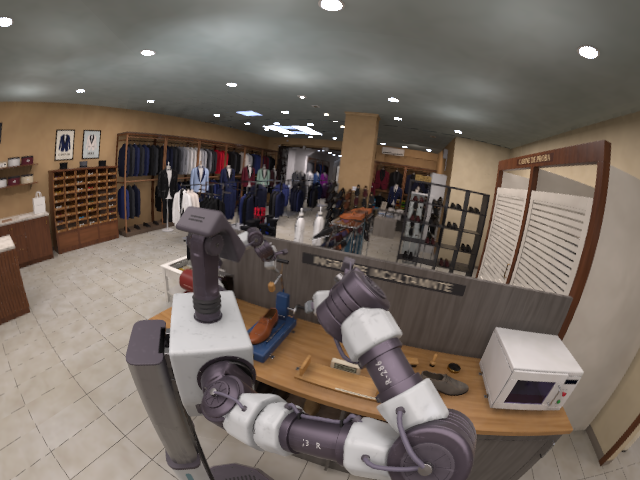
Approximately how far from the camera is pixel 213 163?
301.09 inches

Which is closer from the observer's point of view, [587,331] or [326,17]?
[587,331]

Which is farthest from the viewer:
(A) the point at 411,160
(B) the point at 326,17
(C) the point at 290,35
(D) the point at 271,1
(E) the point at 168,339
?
(A) the point at 411,160

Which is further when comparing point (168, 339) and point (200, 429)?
point (200, 429)

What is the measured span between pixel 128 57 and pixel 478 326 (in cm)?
431.4

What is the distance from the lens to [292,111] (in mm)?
5604

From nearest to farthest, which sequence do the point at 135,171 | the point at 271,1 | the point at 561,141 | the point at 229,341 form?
the point at 229,341 < the point at 271,1 < the point at 561,141 < the point at 135,171

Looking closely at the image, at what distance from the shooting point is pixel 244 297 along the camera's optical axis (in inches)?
73.80

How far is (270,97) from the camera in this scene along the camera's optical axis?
4449 millimetres

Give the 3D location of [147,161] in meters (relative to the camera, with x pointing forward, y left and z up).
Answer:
(5.299, 4.163, 1.894)

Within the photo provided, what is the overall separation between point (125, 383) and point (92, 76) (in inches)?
158.80

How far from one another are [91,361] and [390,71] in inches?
174.88

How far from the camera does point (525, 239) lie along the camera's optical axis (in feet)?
6.793

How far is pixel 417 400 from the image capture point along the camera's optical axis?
0.787 ft

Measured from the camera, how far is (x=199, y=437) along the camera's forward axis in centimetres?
137.2

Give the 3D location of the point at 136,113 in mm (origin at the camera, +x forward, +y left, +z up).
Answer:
(5027, 4593, 3166)

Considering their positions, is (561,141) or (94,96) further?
(94,96)

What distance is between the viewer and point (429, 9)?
126.4 centimetres

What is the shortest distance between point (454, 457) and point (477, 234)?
480.1 centimetres

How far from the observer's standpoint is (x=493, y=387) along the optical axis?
102.7cm

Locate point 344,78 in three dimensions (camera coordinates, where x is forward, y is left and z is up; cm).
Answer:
(312.1, -33.0, 217.4)

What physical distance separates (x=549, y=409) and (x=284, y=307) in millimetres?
1731

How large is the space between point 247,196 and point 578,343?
6715mm
